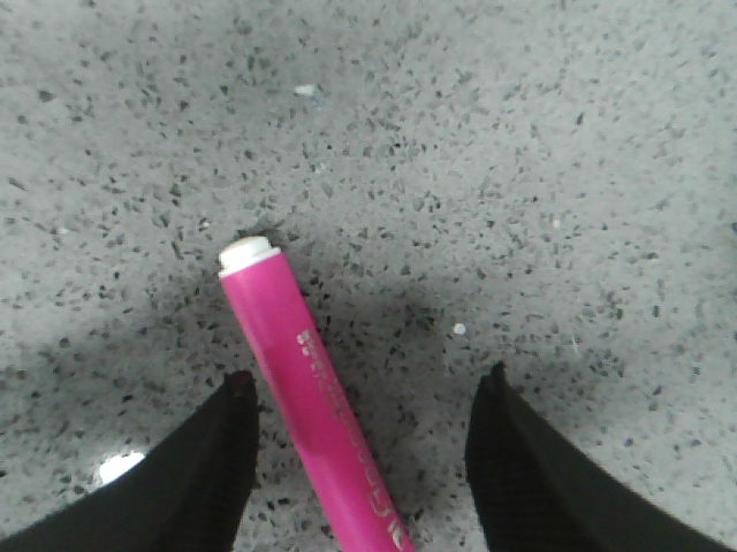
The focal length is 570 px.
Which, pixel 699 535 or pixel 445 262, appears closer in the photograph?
pixel 699 535

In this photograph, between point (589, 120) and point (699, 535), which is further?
point (589, 120)

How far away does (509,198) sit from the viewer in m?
0.150

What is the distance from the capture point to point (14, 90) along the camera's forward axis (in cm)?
13.3

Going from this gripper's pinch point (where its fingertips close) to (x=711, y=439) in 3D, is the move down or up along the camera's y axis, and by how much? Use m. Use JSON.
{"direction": "down", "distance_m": 0.018}

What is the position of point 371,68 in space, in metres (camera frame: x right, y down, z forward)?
(0.000, -0.047, 0.146)

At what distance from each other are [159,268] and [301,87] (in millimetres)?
57

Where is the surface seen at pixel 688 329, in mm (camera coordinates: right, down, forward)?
(87, 21, 157)

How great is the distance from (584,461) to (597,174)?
9.3 cm

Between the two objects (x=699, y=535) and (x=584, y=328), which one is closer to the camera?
(x=699, y=535)

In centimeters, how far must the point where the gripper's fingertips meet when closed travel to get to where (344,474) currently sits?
2.2

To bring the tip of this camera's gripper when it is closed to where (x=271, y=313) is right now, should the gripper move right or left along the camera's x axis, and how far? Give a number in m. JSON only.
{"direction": "left", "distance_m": 0.022}

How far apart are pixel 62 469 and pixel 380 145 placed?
108 mm

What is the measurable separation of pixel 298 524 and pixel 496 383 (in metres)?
0.067

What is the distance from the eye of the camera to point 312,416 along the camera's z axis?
0.422 feet

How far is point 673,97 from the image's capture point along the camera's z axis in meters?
0.158

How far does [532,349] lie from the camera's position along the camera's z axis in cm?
15.0

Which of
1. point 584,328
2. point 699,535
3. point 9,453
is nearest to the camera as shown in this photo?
point 699,535

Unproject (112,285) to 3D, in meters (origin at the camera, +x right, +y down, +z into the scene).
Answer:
(-0.061, 0.008, 0.135)

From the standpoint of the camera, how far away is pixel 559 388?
5.95 inches

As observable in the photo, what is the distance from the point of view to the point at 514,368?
0.149 metres

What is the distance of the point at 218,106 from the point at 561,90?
0.090m

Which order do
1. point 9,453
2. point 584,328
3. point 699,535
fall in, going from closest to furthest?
1. point 699,535
2. point 9,453
3. point 584,328

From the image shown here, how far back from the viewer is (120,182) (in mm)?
136

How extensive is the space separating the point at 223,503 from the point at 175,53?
0.104 metres

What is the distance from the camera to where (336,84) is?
14.4 centimetres

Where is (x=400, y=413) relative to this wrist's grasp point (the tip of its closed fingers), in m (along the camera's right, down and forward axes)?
(0.008, 0.008, 0.029)
